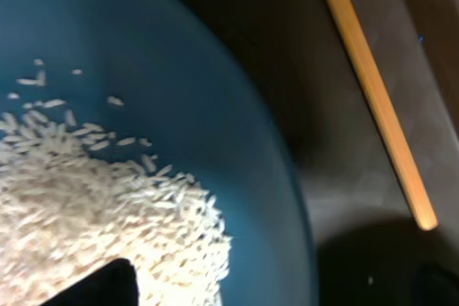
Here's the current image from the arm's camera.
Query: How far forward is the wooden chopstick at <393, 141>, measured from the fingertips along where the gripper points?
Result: For the fingertips to be even with the wooden chopstick at <393, 141>, the arm must advance 5.6 centimeters.
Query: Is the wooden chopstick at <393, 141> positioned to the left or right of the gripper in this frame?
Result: The lateral correction needed for the wooden chopstick at <393, 141> is to the right.
